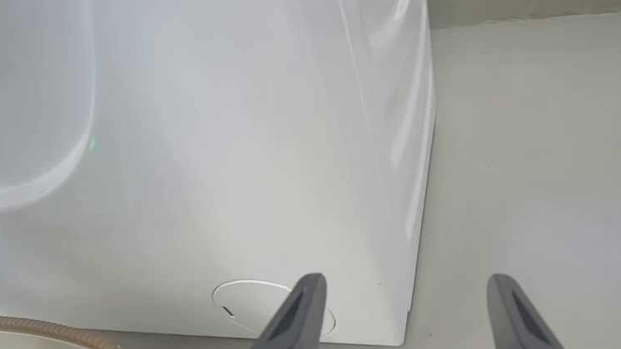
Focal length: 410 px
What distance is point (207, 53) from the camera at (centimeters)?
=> 17.6 centimetres.
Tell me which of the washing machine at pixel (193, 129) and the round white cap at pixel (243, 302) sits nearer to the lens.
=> The washing machine is nearer.
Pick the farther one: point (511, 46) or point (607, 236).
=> Point (511, 46) is further away.
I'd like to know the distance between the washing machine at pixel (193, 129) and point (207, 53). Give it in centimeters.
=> approx 4.4 centimetres
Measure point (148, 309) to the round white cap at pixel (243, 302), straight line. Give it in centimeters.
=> Estimated: 10.6 centimetres.
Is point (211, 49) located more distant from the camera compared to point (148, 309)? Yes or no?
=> No
